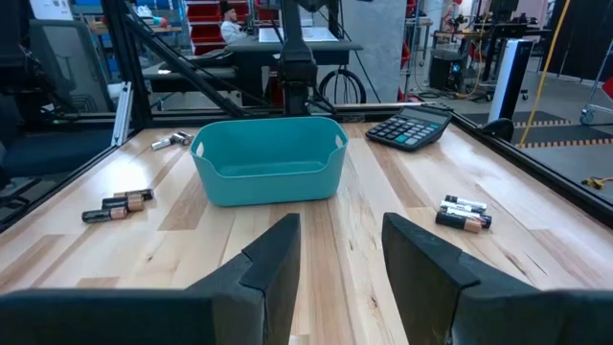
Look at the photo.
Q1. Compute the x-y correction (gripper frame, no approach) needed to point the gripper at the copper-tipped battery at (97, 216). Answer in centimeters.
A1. Left: 27.6 centimeters / down: 12.6 centimeters.

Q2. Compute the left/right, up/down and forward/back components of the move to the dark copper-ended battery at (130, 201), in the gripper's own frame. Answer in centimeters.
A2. Left: 24.9 centimeters / down: 12.0 centimeters / forward: 27.7 centimeters.

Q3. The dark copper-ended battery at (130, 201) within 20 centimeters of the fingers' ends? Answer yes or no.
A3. No.

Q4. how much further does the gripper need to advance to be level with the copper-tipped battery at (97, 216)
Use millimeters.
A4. Approx. 247 millimeters.

